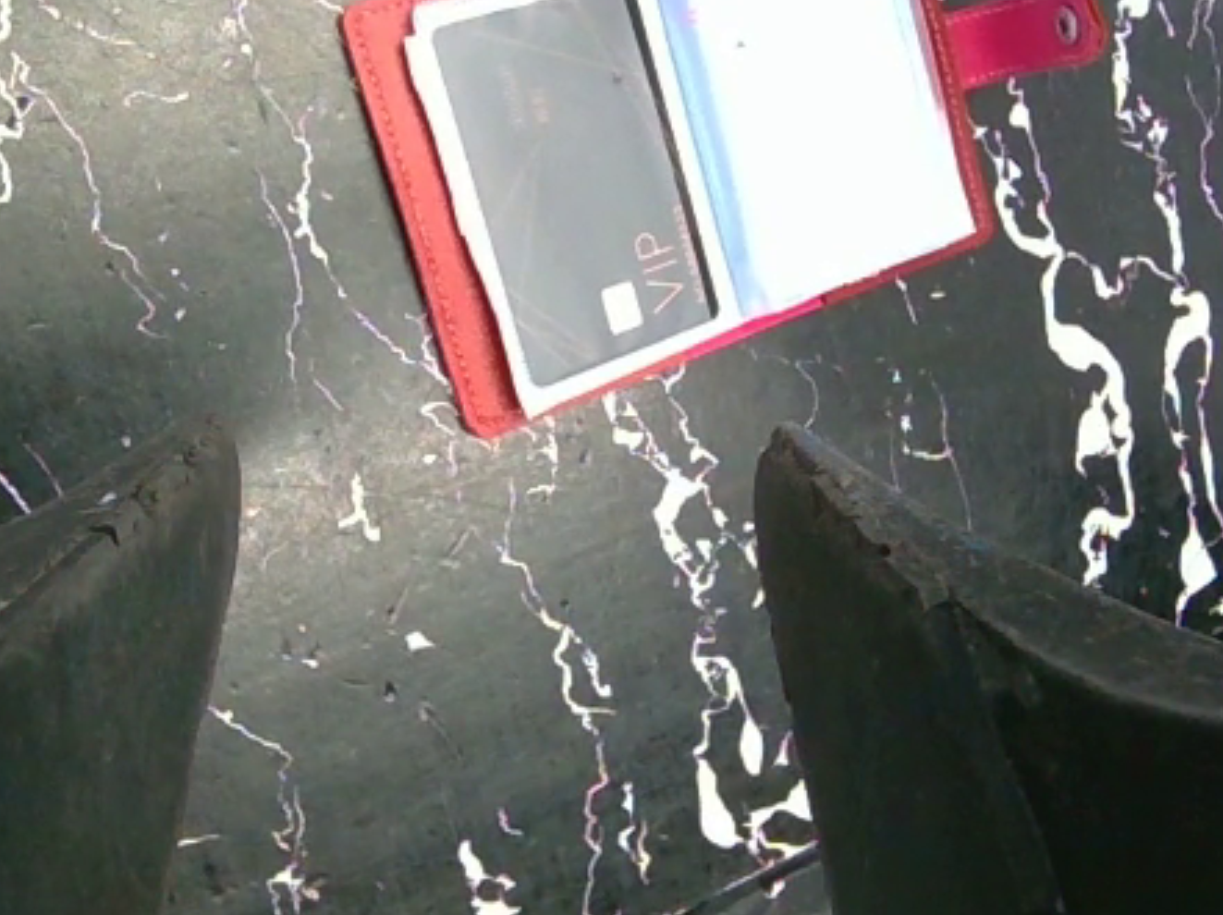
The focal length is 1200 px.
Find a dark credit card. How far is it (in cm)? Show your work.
Pixel: (553, 73)
Edge pixels: (530, 4), (630, 353)
Size in pixels = √((630 - 530)² + (353 - 4)²) = 363 px
Actual size ≈ 8.5 cm
Distance from the camera = focal length · actual size / size in pixels = 1200 · 8.5 / 363 = 28.1 cm
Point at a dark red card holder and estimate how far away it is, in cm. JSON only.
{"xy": [1035, 31], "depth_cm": 32.6}
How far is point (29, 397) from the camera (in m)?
0.25
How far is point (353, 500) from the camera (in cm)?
27.5
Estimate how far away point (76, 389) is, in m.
0.25
